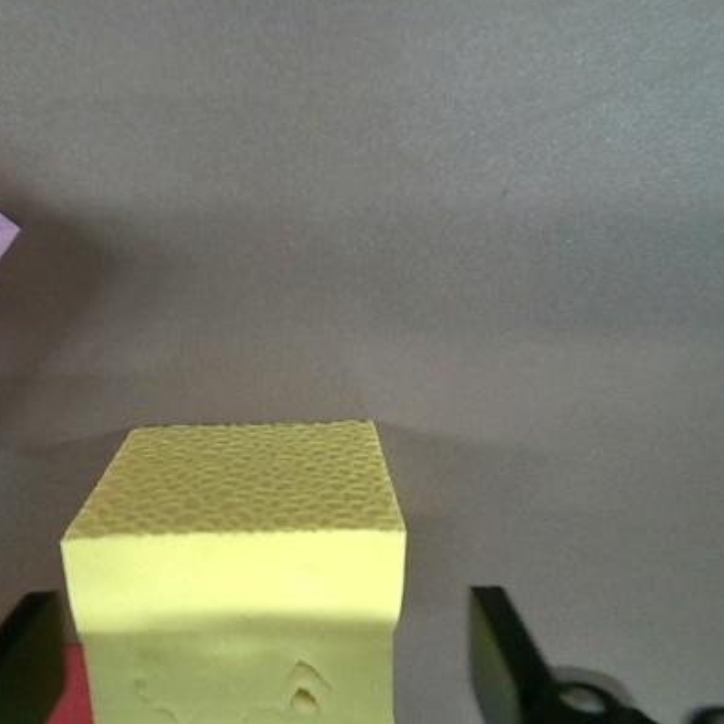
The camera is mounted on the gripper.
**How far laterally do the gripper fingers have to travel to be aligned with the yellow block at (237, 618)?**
3 mm to the left

